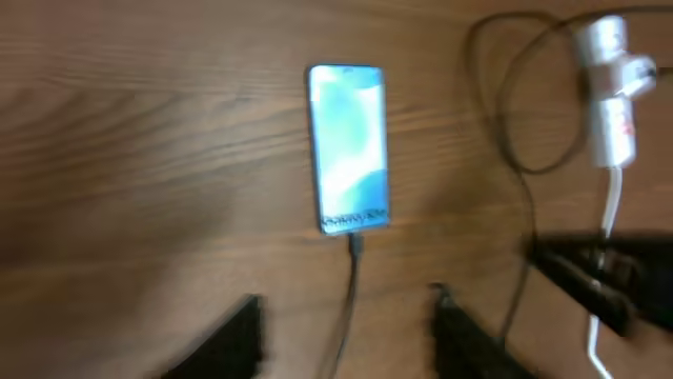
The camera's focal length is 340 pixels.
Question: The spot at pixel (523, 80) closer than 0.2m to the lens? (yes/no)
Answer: No.

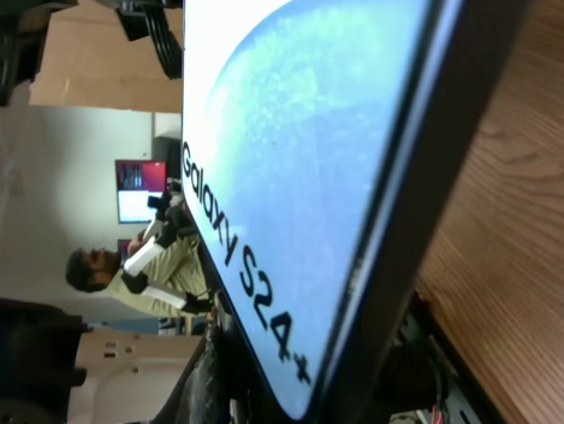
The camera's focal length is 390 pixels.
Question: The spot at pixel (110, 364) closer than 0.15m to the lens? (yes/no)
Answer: No.

